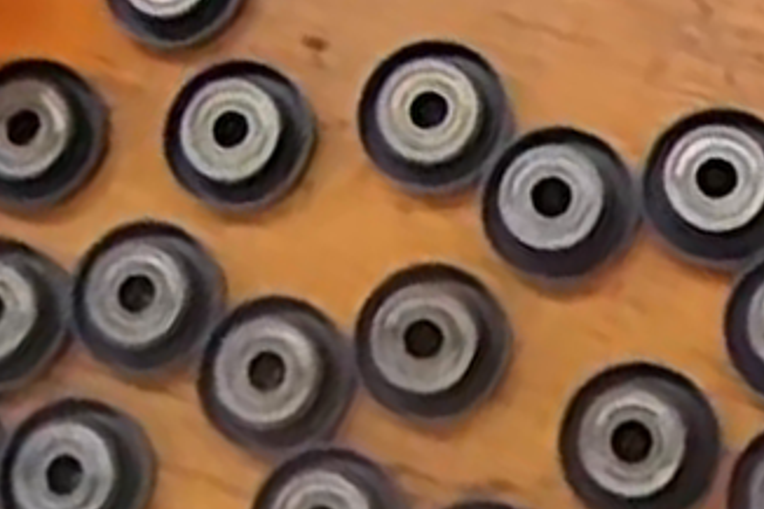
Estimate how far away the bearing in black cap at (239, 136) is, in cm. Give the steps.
Edges: (163, 136), (315, 136)
Actual size ~ 3.4 cm
Apparent size = 315 - 163 = 152 px
Focal length ~ 1760 px
Distance = focal length * actual size / apparent size = 1760 * 3.4 / 152 = 39.4 cm
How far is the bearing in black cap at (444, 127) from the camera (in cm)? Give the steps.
Edges: (357, 117), (512, 117)
Actual size ~ 3.4 cm
Apparent size = 512 - 357 = 155 px
Distance = focal length * actual size / apparent size = 1760 * 3.4 / 155 = 38.6 cm
